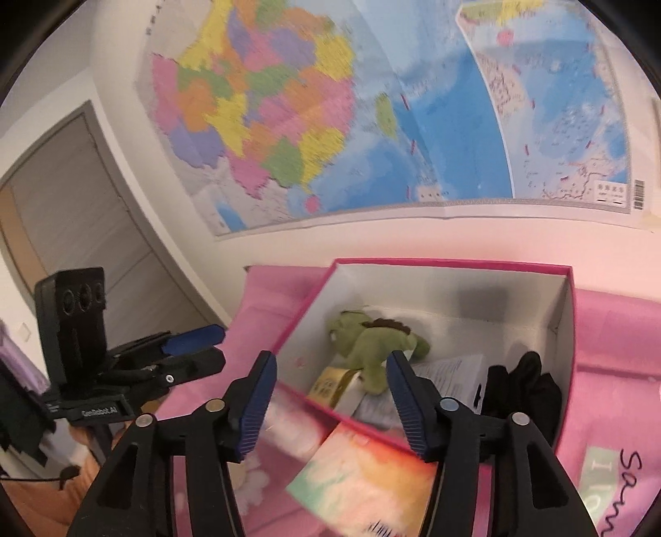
If you measured from the camera, would pixel [442, 238] or pixel [283, 212] be closer?
Answer:
pixel [442, 238]
I want to know how far pixel [136, 146] is from the camera.
Answer:
70.4cm
hey which is further back, pixel [376, 436] or pixel [462, 429]
Answer:
pixel [376, 436]
